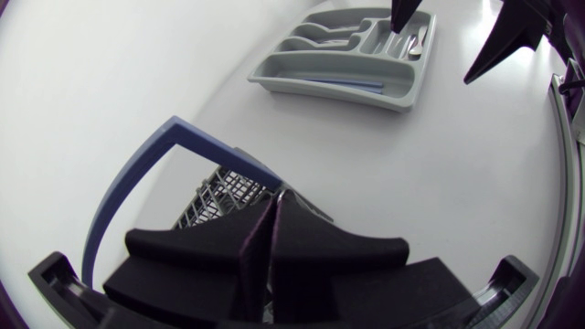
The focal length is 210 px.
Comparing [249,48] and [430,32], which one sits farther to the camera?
[249,48]

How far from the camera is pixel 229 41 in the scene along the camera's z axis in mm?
683

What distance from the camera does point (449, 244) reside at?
143 millimetres

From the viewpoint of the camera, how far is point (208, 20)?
23.72 inches

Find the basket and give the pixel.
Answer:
[219,193]

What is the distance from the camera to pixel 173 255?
3.6 cm

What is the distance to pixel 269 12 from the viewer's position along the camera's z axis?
0.756 m

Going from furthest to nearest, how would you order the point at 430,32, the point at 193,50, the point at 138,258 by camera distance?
the point at 193,50 > the point at 430,32 > the point at 138,258

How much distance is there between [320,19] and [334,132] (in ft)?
1.255

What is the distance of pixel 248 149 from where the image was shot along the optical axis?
1.322ft

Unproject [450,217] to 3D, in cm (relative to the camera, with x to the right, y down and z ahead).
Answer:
(17.4, 7.2, 15.6)

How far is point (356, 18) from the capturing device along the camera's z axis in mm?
416

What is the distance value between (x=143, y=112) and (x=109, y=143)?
0.508 feet

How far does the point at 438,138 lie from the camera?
0.679 feet

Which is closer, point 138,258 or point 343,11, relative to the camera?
point 138,258

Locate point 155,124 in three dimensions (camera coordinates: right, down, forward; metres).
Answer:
(-0.419, -0.079, 0.583)

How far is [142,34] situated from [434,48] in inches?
30.23

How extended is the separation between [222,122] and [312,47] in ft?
0.978

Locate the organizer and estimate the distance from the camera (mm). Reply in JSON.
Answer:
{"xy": [311, 86], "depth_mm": 322}
